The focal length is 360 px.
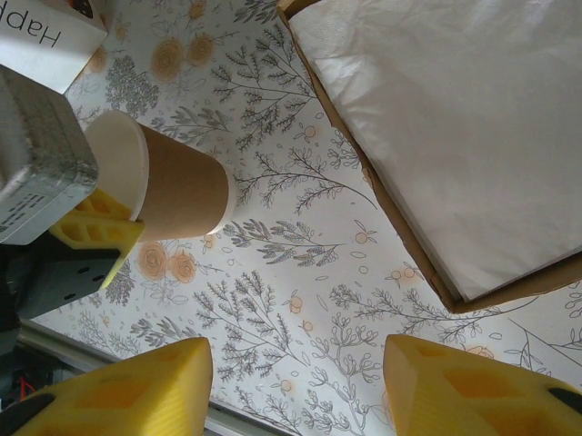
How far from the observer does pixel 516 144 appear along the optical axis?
18.2 centimetres

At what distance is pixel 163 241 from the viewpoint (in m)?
0.346

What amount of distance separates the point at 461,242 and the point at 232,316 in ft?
0.657

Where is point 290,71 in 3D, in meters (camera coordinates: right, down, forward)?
(-0.002, -0.116, 0.280)

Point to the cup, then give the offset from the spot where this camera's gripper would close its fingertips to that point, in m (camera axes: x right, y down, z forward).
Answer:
[182, 186], offset (-0.072, -0.055, 0.133)

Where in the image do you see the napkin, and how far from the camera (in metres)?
(436, 118), 0.201 metres

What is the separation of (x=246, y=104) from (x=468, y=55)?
0.566ft

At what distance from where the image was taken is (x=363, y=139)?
21.1 cm

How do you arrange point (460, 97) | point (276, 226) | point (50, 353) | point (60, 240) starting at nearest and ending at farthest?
point (60, 240)
point (460, 97)
point (276, 226)
point (50, 353)

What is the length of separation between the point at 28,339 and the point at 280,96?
0.451 metres

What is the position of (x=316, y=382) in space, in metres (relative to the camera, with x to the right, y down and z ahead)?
(0.017, 0.128, 0.274)

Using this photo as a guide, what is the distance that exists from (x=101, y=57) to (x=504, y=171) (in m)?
0.407

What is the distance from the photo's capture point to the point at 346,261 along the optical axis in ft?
0.855

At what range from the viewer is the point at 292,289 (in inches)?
11.10

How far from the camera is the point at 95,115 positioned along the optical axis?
391mm

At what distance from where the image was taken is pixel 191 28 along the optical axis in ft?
1.069

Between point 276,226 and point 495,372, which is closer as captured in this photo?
point 495,372

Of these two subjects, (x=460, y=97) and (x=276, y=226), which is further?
(x=276, y=226)

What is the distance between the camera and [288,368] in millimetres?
284
